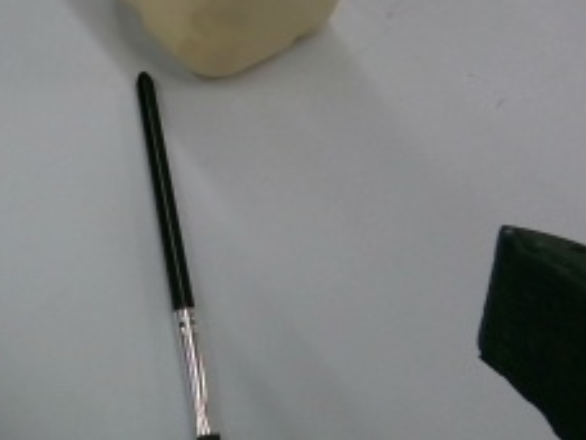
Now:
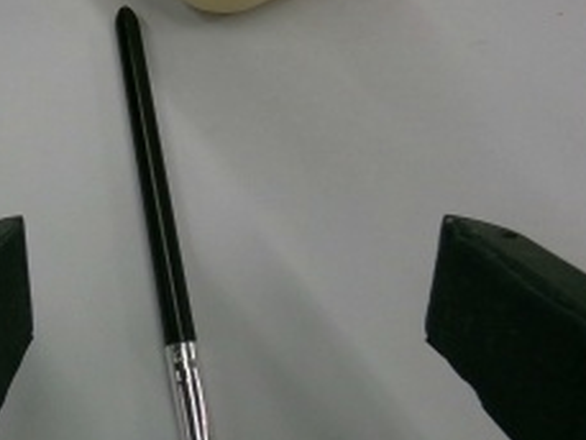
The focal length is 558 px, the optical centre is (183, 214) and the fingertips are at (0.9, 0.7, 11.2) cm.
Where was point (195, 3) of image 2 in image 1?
[196, 70]
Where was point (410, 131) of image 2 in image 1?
[360, 165]
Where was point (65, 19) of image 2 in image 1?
[99, 81]
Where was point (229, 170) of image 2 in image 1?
[221, 192]
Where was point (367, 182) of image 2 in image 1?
[328, 203]
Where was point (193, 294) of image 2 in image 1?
[193, 277]
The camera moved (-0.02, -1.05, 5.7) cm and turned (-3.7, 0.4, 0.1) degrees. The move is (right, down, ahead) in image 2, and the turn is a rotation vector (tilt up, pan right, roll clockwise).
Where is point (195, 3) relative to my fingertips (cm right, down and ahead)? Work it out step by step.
Match in image 1: (196, 70)
Lens distortion: small
With the camera's turn undone = (196, 70) rotated by (3.7, -0.4, -0.1) degrees = (192, 31)
Disparity in y = 31 - 3 = 28 px
Pixels from centre = 31 - 214 = -183 px
Depth = (focal length * move down - pixels from centre * move ahead) / disparity = (558 * (-1.05) - (-183) * 5.7) / 28 = (-585.9 - (-1043.1)) / 28 = 457.2 / 28 = 16.3 cm
Right of the camera = (x - centre x) * depth / focal length = (195 - 183) * 16.3 / 558 = 0.4 cm
Down from the camera = (y - centre y) * depth / focal length = (3 - 214) * 16.3 / 558 = -6.2 cm
From the fingertips = (right, down, depth) - fingertips = (0.4, -6.2, 16.3) - (0.9, 0.7, 11.2) = (-0.5, -6.9, 5.1) cm
Is that point where the fingertips would close? no
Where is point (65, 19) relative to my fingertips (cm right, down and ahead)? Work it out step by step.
Match in image 1: (99, 81)
Lens distortion: small
With the camera's turn undone = (99, 81) rotated by (3.7, -0.4, -0.1) degrees = (93, 42)
Disparity in x = 93 - 65 = 28 px
Pixels from centre = 93 - 183 = -90 px
Depth = (focal length * move right - pixels from centre * move ahead) / disparity = (558 * (-0.02) - (-90) * 5.7) / 28 = (-11.16 - (-513)) / 28 = 501.84 / 28 = 17.9 cm
Right of the camera = (x - centre x) * depth / focal length = (65 - 183) * 17.9 / 558 = -3.8 cm
Down from the camera = (y - centre y) * depth / focal length = (19 - 214) * 17.9 / 558 = -6.3 cm
From the fingertips = (right, down, depth) - fingertips = (-3.8, -6.3, 17.9) - (0.9, 0.7, 11.2) = (-4.7, -7.0, 6.7) cm
Is that point where the fingertips would close? no
